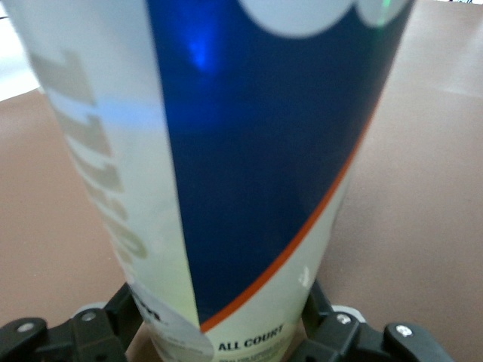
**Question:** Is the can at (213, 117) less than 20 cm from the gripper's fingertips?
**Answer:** yes

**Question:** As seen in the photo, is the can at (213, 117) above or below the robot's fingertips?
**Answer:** above

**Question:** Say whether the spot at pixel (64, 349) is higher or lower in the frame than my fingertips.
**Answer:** lower

